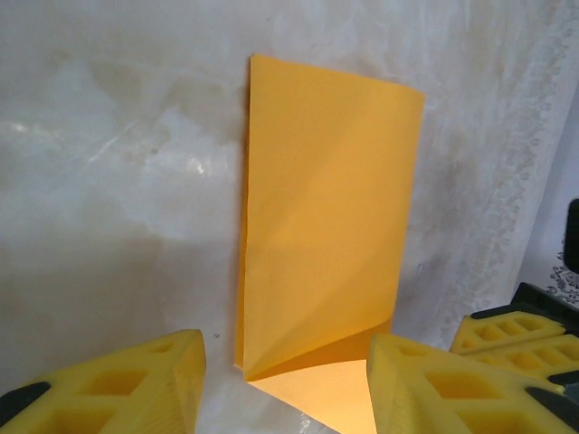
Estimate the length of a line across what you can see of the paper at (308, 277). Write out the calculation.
Physical size ≈ 12.3 cm
Edges: (291, 404), (338, 72)
Size in pixels = √((338 - 291)² + (404 - 72)²) = 335 px
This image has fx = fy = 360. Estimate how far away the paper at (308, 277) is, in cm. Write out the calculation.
Distance = focal length · physical size / size in pixels = 360 · 12.3 / 335 = 13.2 cm
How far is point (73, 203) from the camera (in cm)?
7.3
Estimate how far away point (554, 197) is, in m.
0.58
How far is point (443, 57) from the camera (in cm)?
17.9
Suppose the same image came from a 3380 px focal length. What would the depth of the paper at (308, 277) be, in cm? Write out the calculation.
Distance = focal length · physical size / size in pixels = 3380 · 12.3 / 335 = 124.1 cm
